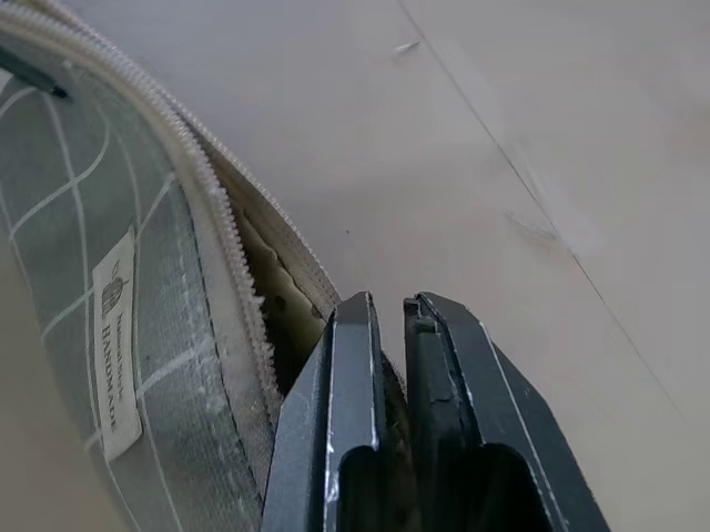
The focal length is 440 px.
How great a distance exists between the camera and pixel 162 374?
98 mm

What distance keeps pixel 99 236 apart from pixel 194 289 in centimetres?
6.9

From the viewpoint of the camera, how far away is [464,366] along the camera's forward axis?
68 millimetres

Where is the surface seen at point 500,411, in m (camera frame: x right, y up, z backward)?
(0.022, -0.021, -0.062)

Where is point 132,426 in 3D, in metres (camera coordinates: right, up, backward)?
(-0.056, -0.042, -0.113)

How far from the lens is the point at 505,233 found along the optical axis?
270mm

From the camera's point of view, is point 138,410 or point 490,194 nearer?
point 138,410

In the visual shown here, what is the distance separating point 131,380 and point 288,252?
58 millimetres

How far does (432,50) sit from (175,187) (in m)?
0.27

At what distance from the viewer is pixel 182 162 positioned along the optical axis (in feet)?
0.34

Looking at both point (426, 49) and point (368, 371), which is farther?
point (426, 49)

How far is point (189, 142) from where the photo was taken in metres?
0.10

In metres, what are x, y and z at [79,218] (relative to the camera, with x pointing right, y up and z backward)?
(-0.091, 0.016, -0.147)

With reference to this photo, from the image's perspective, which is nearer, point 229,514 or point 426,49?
point 229,514

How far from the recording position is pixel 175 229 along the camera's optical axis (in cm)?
10.7

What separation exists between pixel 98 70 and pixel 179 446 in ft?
0.30

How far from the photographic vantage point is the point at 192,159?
0.10 metres

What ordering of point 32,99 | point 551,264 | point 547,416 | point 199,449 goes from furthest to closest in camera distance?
point 551,264 → point 32,99 → point 199,449 → point 547,416

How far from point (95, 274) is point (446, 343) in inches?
4.67

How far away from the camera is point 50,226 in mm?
155

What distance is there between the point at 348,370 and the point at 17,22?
109 mm

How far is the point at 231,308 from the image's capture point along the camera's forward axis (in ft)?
0.28

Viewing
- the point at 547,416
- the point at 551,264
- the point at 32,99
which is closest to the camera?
the point at 547,416
